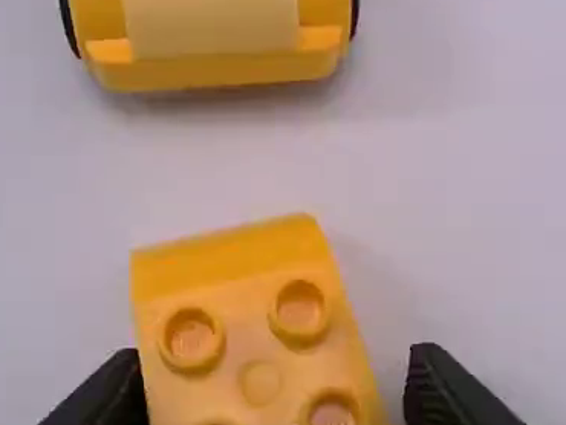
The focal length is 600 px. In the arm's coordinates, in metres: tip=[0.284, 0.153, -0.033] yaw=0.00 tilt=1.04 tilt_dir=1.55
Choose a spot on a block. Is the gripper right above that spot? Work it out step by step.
Block: pixel (262, 386)
Spot straight below the gripper: (281, 381)
Gap right in the image ≈ -0.003 m
Gap up in the image ≈ -0.003 m
Image right, in the arm's axes = (cos(yaw), sin(yaw)) = (cos(0.00), sin(0.00)) = (1.000, 0.000)
Image up, in the arm's axes = (-sin(yaw), cos(yaw)) = (0.000, 1.000)
Move = gap right × image right + gap up × image up = -0.003 × (1.000, 0.000) + (-0.003) × (0.000, 1.000) = (-0.003, -0.003) m
Goal = tip + move = (0.284, 0.153) + (-0.003, -0.003) = (0.281, 0.150) m
Length of the move = √((-0.003)² + (-0.003)²) = 0.004 m
Lined up (within 0.02 m)? 0.004 < 0.02, so yes
